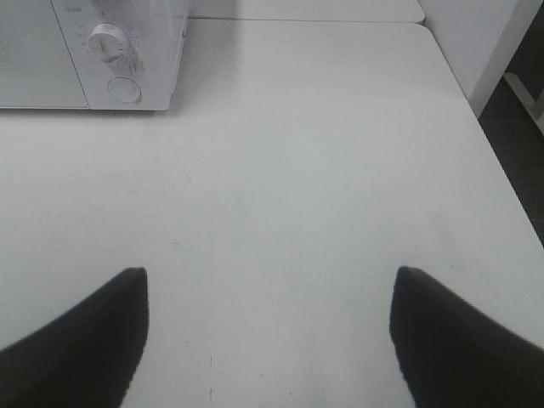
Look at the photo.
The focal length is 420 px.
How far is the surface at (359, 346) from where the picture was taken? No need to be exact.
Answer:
0.35m.
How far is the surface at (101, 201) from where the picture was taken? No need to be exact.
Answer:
0.43m.
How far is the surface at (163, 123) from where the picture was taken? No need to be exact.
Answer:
0.52m.
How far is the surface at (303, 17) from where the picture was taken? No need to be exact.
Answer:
0.69m.
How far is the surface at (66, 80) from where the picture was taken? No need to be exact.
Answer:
0.47m.
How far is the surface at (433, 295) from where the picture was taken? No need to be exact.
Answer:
0.10m.
